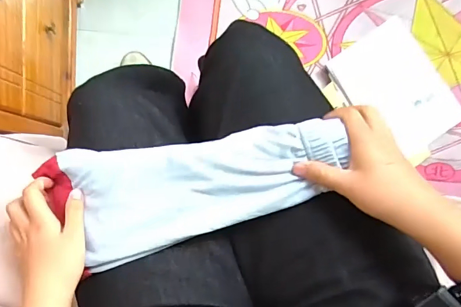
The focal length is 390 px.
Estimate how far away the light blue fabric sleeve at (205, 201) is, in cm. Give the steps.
Endpoints: (57, 219), (340, 123)
Actual span ≈ 32.1 cm
Span in pixels = √((340 − 57)² + (219 − 123)²) = 299 px
Depth = focal length × actual span ÷ span in pixels = 390 × 32.1 ÷ 299 = 41.9 cm
